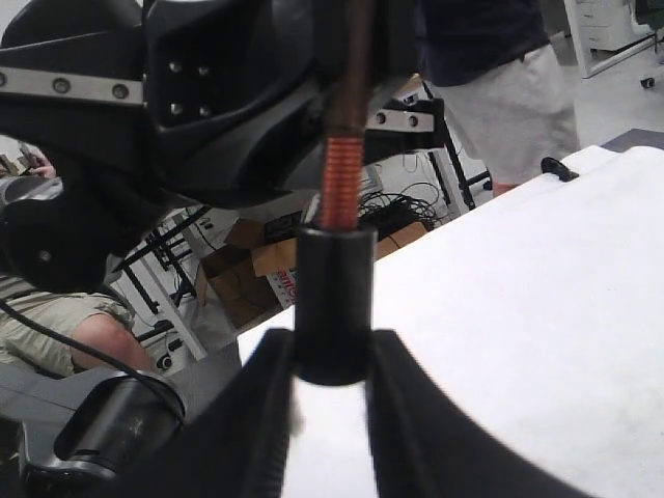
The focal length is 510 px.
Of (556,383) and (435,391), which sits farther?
(556,383)

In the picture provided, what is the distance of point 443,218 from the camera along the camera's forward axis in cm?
222.8

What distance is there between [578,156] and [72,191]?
72.3cm

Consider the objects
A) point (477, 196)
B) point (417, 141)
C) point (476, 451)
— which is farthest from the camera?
point (477, 196)

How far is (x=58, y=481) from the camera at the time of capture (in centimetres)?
31.0

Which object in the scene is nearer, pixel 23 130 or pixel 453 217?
pixel 23 130

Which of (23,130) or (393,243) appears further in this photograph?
(393,243)

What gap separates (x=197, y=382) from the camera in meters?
0.661

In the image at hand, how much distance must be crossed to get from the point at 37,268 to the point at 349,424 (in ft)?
1.113

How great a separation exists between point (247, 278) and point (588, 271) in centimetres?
174.2

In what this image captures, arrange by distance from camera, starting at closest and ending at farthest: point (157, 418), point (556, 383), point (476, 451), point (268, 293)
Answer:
point (476, 451)
point (157, 418)
point (556, 383)
point (268, 293)

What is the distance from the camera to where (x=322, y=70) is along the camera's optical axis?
0.099m

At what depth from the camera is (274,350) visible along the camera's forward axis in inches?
4.03

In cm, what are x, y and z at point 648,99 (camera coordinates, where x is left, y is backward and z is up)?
(-158.5, -256.7, 63.8)

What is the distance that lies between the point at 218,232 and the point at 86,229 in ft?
8.891

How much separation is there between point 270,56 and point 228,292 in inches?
83.35

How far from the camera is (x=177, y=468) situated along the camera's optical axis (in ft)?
0.212

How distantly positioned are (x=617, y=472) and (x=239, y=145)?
353 millimetres

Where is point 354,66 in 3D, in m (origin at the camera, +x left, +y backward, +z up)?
(-0.004, -0.101, 0.032)

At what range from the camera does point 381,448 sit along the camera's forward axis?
3.91 inches

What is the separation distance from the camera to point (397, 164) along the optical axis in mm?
3118

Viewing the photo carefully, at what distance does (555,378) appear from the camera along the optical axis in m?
0.429

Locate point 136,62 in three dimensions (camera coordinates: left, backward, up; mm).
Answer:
(61, -160, 51)
